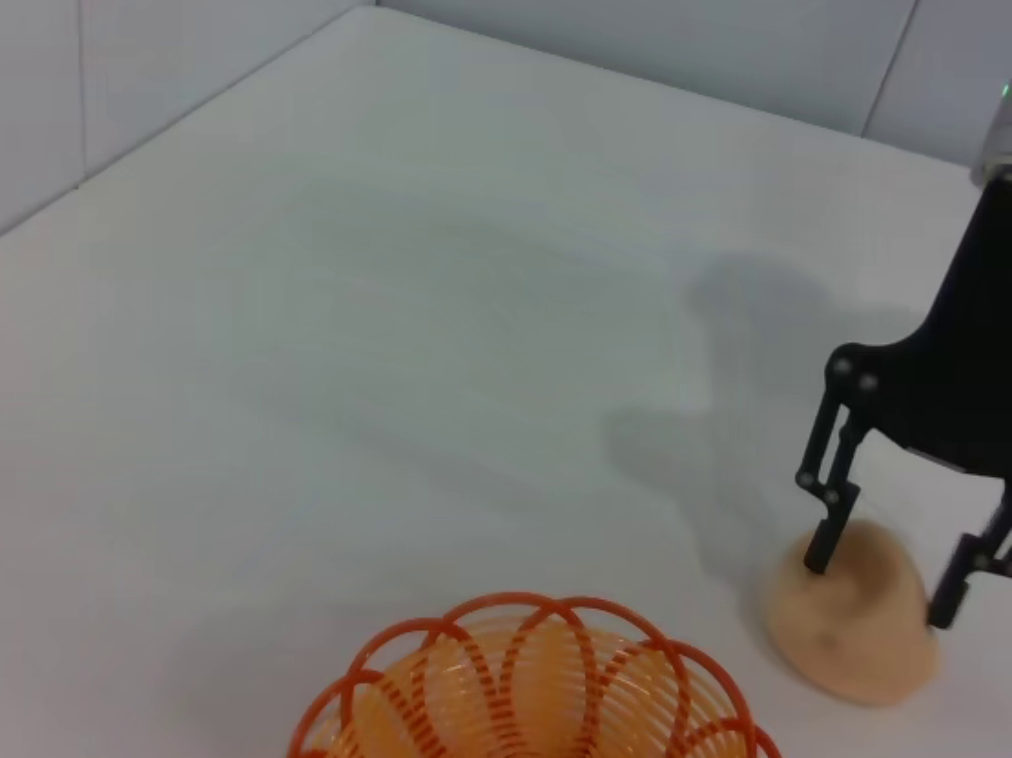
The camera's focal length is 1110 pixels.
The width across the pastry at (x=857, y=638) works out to 5.6 centimetres.
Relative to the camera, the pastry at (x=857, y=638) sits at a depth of 39.1 centimetres.
